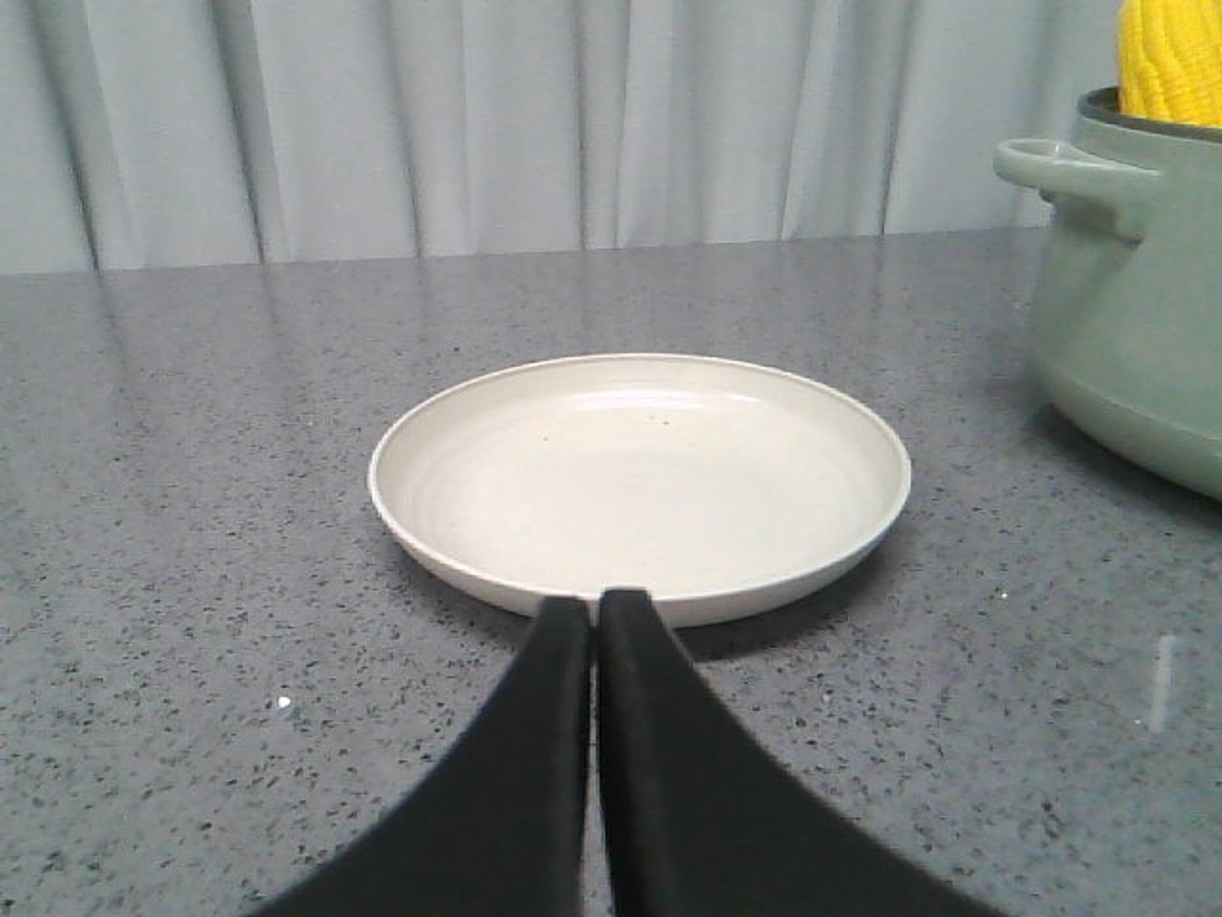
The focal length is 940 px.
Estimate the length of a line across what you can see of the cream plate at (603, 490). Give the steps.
Physical span ≈ 18.5 cm
Endpoints: (371, 490), (907, 490)
Apparent span = 907 − 371 = 536 px
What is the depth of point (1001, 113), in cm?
72.9
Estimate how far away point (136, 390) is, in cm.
50.5
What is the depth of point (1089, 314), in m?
0.364
